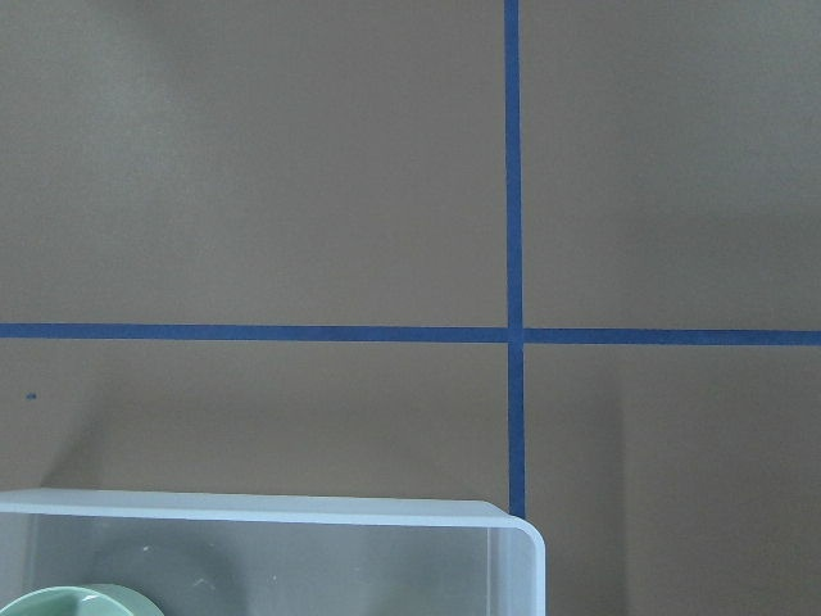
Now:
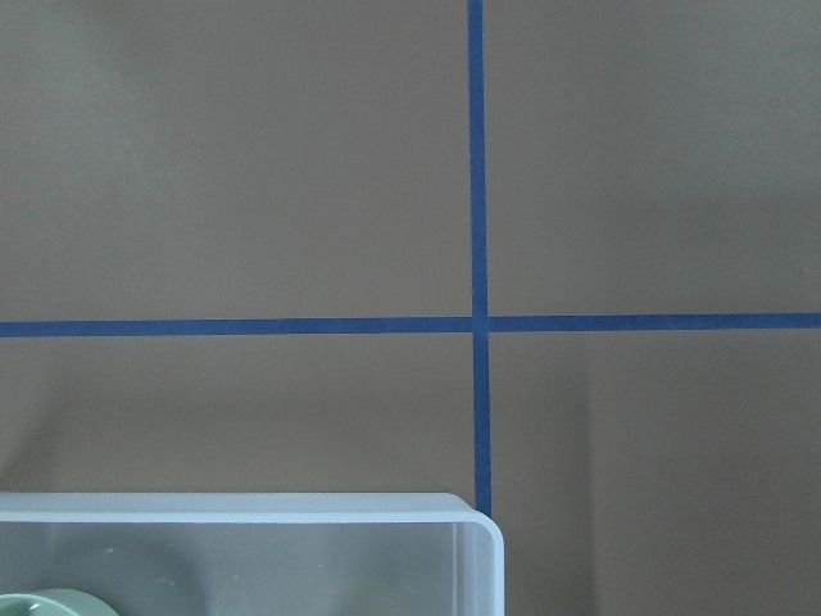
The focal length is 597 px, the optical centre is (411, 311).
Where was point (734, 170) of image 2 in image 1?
[767, 188]
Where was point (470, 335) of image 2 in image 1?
[505, 346]
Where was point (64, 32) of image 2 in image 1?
[115, 45]
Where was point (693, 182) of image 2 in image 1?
[726, 200]
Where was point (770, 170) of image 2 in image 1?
[802, 188]
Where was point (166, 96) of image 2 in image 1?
[212, 108]
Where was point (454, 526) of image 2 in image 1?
[489, 532]
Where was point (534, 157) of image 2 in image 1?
[570, 172]
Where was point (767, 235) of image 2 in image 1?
[799, 253]
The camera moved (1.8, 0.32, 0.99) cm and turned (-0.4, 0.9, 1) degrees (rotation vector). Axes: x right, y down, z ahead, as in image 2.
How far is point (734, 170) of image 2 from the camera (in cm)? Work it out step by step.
Match in image 1: (767, 188)
Lens distortion: small
Corrected for the turn = (767, 188) rotated by (0.4, -0.9, -1) degrees = (753, 179)
Disparity in x = 753 − 734 = 19 px
Pixels from centre = 753 − 411 = 342 px
Depth = (focal length × move right − pixels from centre × move ahead) ÷ disparity = (597 × 1.8 − 342 × 0.99) ÷ 19 = (1074.6 − 338.58) ÷ 19 = 736.02 ÷ 19 = 38.7 cm
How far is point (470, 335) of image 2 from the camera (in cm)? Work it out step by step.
Match in image 1: (505, 346)
Lens distortion: small
Corrected for the turn = (505, 346) rotated by (0.4, -0.9, -1) degrees = (496, 340)
Disparity in x = 496 − 470 = 26 px
Pixels from centre = 496 − 411 = 85 px
Depth = (focal length × move right − pixels from centre × move ahead) ÷ disparity = (597 × 1.8 − 85 × 0.99) ÷ 26 = (1074.6 − 84.15) ÷ 26 = 990.45 ÷ 26 = 38.1 cm
